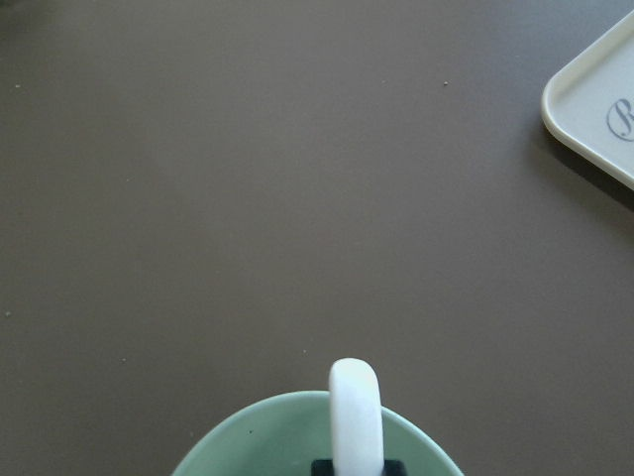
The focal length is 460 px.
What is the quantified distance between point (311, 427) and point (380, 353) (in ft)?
0.191

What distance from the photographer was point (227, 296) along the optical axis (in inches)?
10.88

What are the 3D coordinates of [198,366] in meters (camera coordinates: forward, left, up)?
(0.261, 0.068, -0.074)

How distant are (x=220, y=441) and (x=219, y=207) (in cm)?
15.7

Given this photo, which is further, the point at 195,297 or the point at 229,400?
the point at 195,297

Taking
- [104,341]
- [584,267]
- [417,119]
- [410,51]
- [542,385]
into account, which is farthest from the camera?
[410,51]

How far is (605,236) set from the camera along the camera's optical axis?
250 millimetres

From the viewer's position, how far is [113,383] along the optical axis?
266mm

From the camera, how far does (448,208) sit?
275mm

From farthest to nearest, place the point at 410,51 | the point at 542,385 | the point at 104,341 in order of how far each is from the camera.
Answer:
the point at 410,51 > the point at 104,341 > the point at 542,385

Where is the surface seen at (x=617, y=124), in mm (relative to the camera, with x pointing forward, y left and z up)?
(276, -181, 68)

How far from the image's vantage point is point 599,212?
0.840 feet

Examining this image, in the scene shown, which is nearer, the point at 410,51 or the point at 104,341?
the point at 104,341

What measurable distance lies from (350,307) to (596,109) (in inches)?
7.72

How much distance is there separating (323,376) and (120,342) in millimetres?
126

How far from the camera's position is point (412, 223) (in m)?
0.275

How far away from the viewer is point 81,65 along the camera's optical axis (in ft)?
1.311

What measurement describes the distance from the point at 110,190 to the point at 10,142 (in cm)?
11.9

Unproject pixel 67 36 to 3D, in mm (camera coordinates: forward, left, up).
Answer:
(422, 232, 185)

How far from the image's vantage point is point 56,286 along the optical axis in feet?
0.993

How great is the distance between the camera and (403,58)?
0.333 m

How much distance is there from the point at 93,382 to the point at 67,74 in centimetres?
27.4
